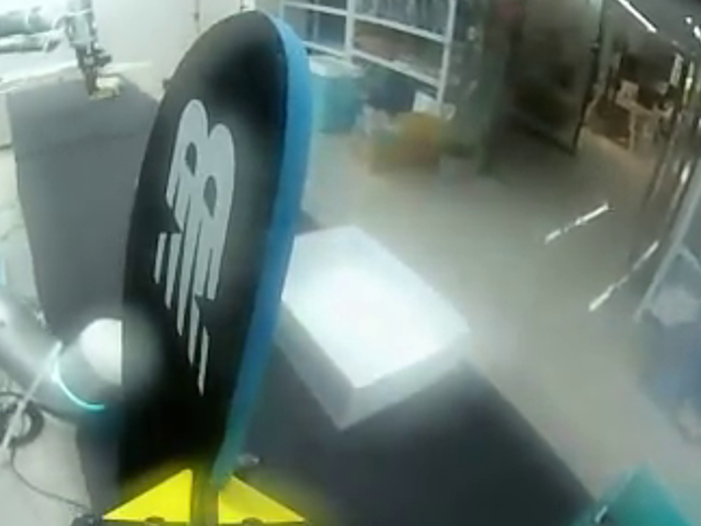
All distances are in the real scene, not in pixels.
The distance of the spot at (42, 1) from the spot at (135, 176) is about 26.8 inches.
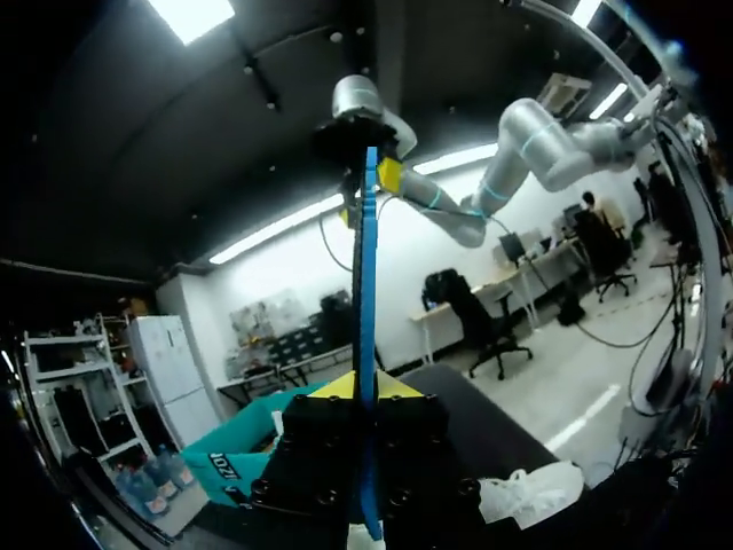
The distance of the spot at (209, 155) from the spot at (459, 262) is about 139.4 inches.
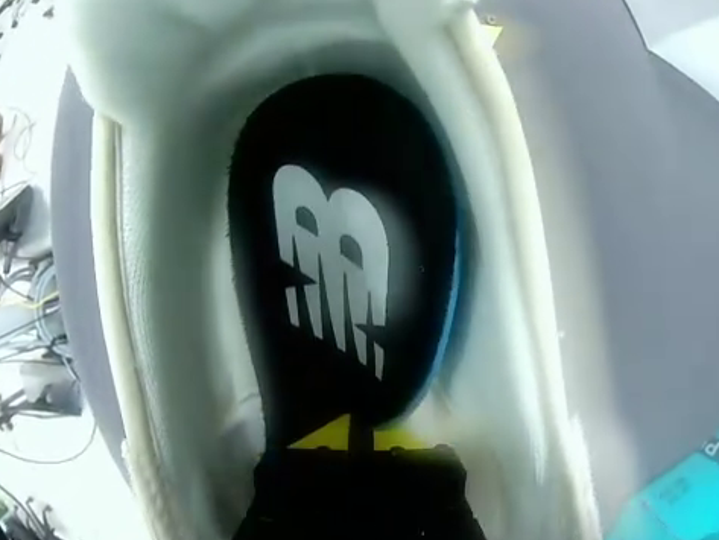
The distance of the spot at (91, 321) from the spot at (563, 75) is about 10.8 inches.
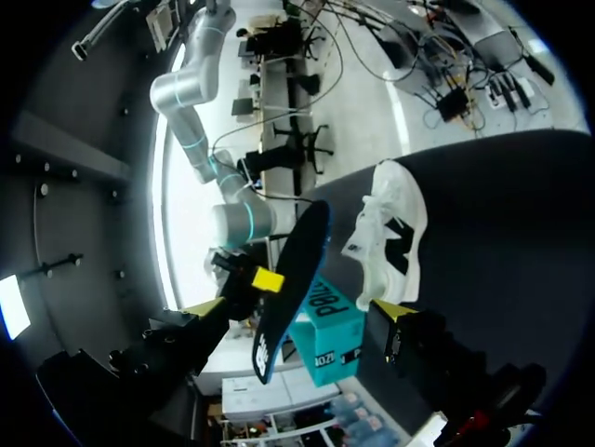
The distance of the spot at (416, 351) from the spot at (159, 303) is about 151.4 inches.
